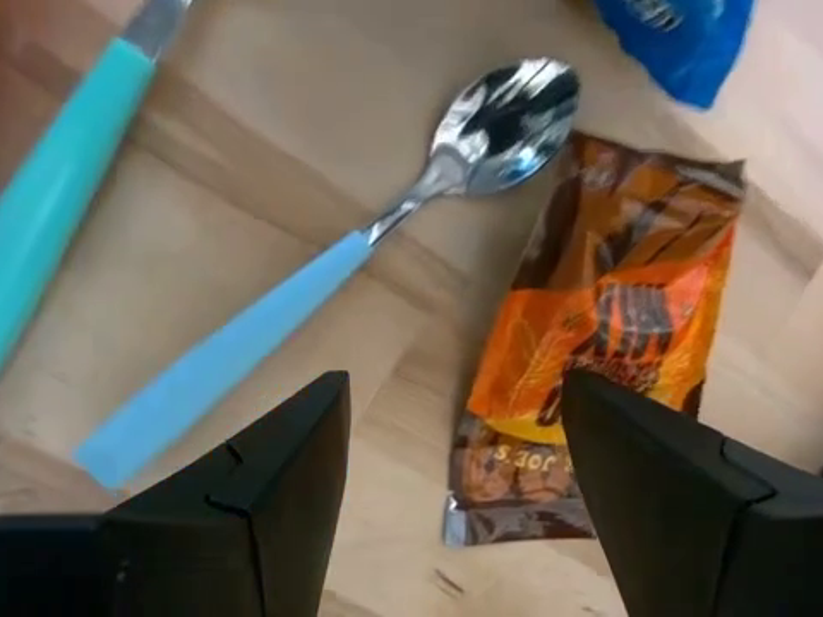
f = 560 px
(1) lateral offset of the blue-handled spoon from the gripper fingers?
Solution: left: 1.3 inches
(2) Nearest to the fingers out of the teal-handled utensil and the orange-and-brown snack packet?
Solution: the orange-and-brown snack packet
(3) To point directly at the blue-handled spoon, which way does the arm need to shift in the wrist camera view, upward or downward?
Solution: up
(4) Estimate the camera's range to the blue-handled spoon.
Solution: about 5.9 inches
